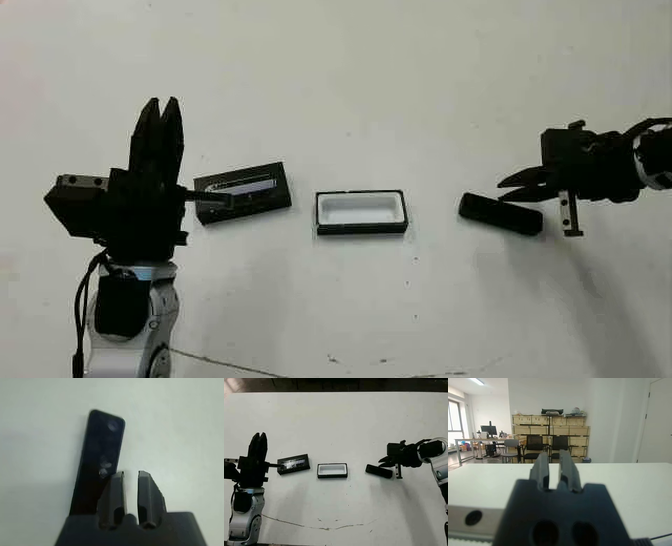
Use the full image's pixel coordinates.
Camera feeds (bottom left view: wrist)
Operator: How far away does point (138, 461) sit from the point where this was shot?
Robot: 135 millimeters.
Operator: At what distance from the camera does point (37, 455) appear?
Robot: 121 millimeters.
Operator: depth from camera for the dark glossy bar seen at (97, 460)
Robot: 119 millimeters.
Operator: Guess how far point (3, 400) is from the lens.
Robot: 123 millimeters.
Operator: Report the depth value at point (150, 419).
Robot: 141 millimeters.
